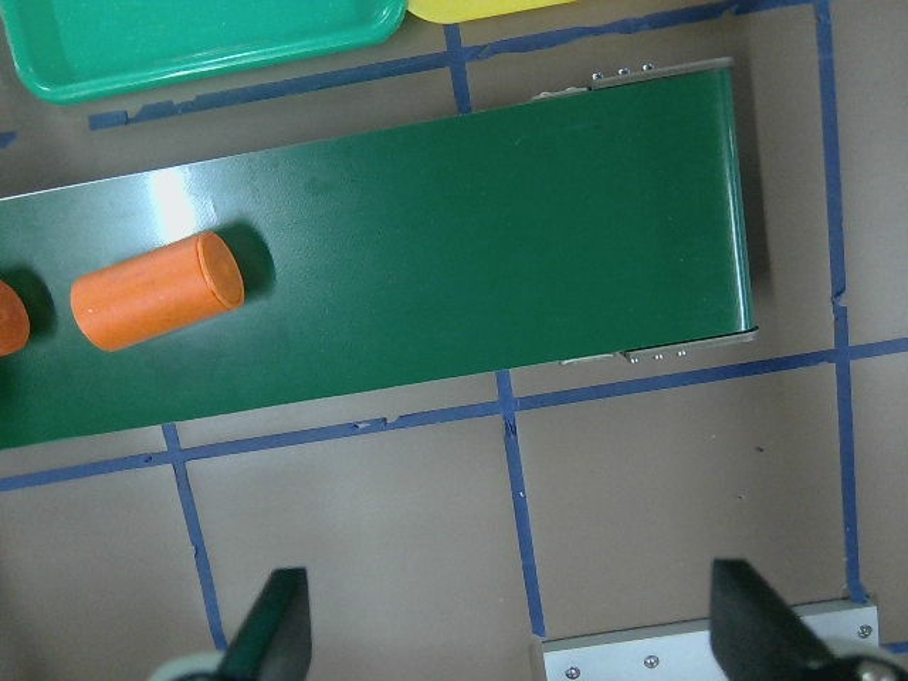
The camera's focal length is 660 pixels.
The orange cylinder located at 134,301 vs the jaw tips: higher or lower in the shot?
higher
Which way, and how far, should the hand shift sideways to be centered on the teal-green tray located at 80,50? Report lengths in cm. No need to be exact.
26 centimeters to the left
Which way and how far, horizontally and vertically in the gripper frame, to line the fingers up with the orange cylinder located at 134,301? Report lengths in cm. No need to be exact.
19 centimeters to the left; 6 centimeters up
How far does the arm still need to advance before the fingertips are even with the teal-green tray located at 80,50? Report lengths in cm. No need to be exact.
29 centimeters
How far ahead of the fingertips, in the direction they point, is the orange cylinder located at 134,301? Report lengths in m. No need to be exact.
0.21 meters
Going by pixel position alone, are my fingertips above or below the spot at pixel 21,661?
above
